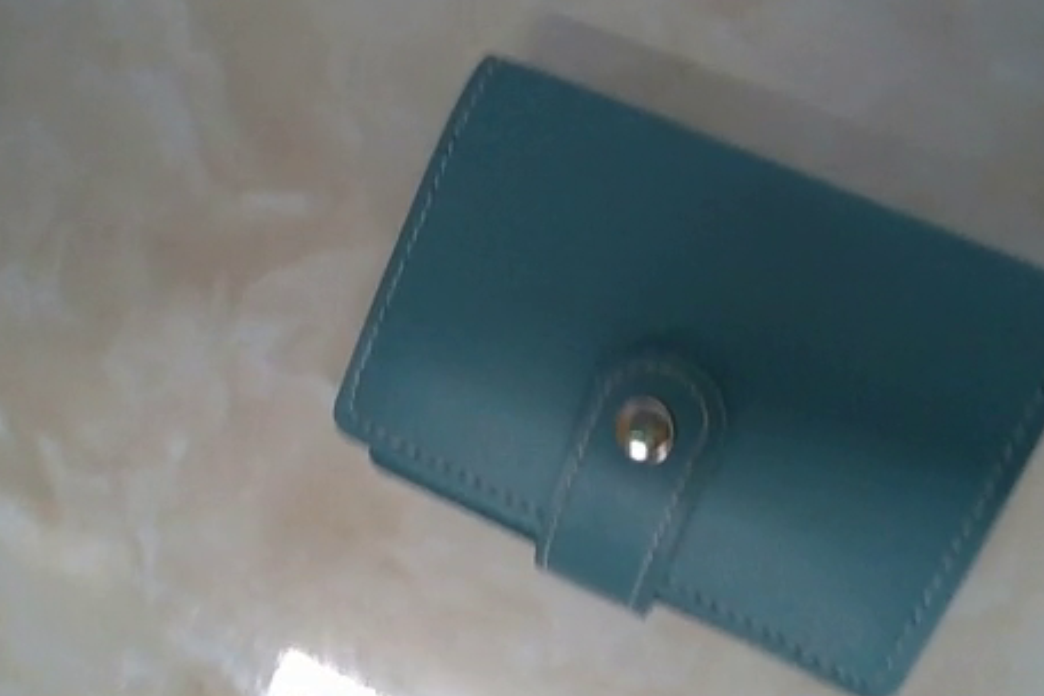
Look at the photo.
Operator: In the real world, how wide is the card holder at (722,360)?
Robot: Roughly 103 mm.
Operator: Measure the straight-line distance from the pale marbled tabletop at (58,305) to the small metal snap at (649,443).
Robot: Roughly 137 mm.
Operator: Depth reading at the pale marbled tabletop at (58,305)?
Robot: Roughly 195 mm.
